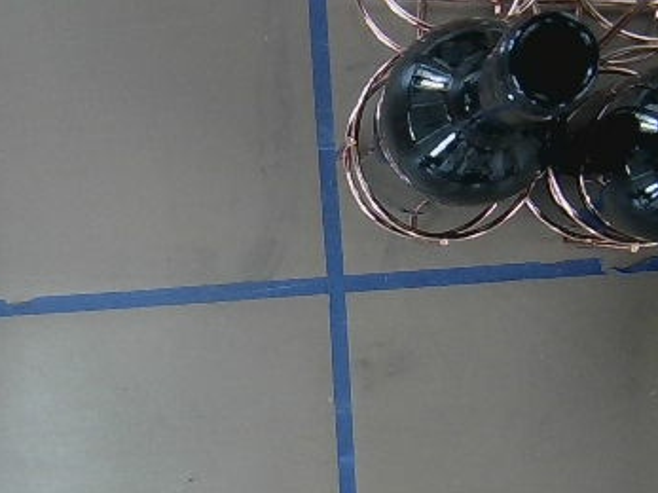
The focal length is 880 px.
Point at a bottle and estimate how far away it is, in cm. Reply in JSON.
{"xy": [484, 107], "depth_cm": 28.9}
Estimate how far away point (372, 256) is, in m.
0.51
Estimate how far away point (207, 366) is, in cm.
51.7
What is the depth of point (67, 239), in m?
0.51
